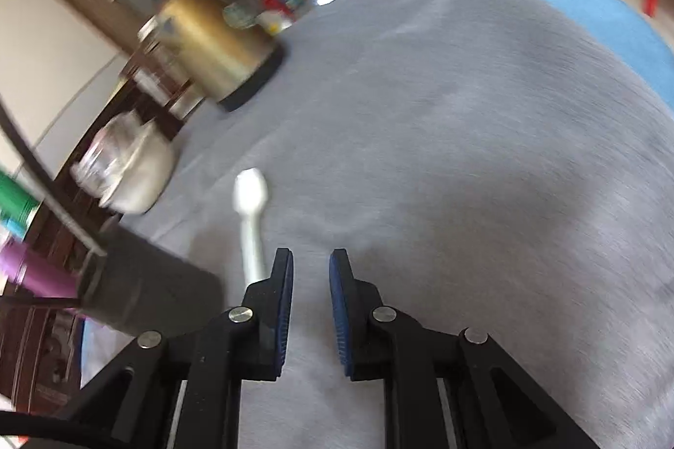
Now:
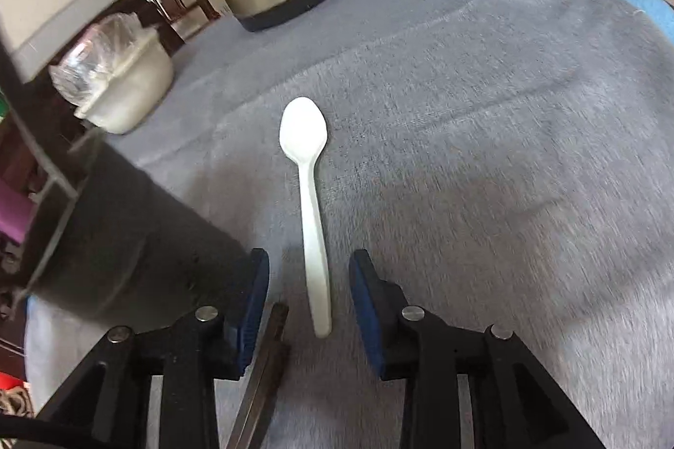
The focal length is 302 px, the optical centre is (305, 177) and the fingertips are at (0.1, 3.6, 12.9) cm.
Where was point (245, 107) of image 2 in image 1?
[221, 180]
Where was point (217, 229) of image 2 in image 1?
[210, 275]
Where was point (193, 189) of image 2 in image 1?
[191, 249]
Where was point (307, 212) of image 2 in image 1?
[252, 258]
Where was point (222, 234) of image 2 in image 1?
[213, 279]
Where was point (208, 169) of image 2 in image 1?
[199, 232]
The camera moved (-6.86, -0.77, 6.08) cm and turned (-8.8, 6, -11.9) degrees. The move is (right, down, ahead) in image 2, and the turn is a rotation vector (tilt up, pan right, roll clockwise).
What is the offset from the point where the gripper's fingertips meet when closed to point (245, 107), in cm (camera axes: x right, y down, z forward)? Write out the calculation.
In image 1: (221, 180)
Lens distortion: small
Without the rotation = (221, 180) rotated by (8.8, -6, 11.9) degrees = (191, 111)
Disparity in x = 191 - 245 = -54 px
Pixels from centre = 191 - 305 = -114 px
Depth = (focal length · move right - pixels from centre · move ahead) / disparity = (302 · (-6.86) - (-114) · 6.08) / (-54) = (-2071.72 - (-693.12)) / (-54) = -1378.6 / (-54) = 25.5 cm
Right of the camera ≈ -5.3 cm
Down from the camera ≈ -6.1 cm
From the fingertips = (right, down, depth) - fingertips = (-5.3, -6.1, 25.5) - (0.1, 3.6, 12.9) = (-5.4, -9.7, 12.6) cm
Would the fingertips close on that exact spot? no
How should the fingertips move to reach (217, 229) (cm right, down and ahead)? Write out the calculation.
In image 1: (210, 275)
Lens distortion: too large to triangulate
Estimated depth ≈ 14.0 cm
Right of the camera ≈ -4.3 cm
Down from the camera ≈ 2.5 cm
From the fingertips = (right, down, depth) - fingertips = (-4.3, 2.5, 14.0) - (0.1, 3.6, 12.9) = (-4.4, -1.1, 1.1) cm
Would the fingertips close on that exact spot? maybe
